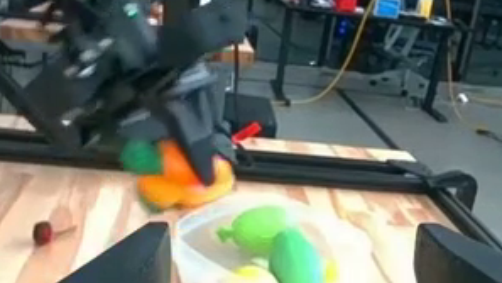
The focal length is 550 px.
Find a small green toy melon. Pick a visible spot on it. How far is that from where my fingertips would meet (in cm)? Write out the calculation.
Where the fingertips would meet: pixel (311, 246), depth ≈ 10.9 cm
Small green toy melon: pixel (252, 231), depth ≈ 53.0 cm
Forward = object depth - fingertip depth = 53.0 - 10.9 = 42.1 cm
Right of the fingertips ≈ -1.6 cm
Down from the fingertips ≈ 5.7 cm
Total distance = sqrt(forward^2 + right^2 + down^2) = sqrt(42.1^2 + (-1.6)^2 + 5.7^2) = 42.5 cm
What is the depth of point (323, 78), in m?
4.756
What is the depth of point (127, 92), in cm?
39.7
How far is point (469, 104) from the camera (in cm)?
506.2
